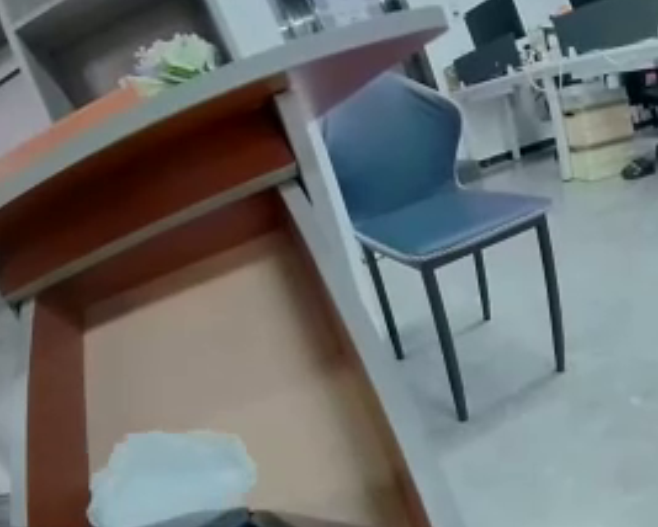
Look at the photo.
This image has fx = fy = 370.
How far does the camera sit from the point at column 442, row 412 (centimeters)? 89.6
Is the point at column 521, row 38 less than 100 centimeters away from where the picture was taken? No.
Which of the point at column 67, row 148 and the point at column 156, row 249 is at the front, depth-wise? point at column 67, row 148
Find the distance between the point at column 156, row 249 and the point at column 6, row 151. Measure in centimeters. 51.2
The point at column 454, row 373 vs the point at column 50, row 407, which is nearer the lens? point at column 50, row 407
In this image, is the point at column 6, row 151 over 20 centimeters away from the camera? Yes.
